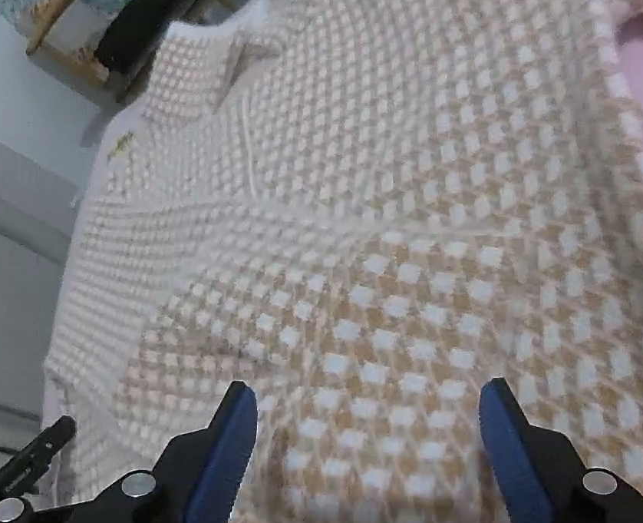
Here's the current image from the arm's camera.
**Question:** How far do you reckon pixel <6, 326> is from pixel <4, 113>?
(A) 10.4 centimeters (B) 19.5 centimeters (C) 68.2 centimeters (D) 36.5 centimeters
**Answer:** C

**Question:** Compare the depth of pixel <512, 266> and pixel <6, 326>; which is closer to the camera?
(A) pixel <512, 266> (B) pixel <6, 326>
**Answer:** A

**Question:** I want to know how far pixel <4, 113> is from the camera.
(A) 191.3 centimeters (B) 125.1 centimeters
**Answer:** B

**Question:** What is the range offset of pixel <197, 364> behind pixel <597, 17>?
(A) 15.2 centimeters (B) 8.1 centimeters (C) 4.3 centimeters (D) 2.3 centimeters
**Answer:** B

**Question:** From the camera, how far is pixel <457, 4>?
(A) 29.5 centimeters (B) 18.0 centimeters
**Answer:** B

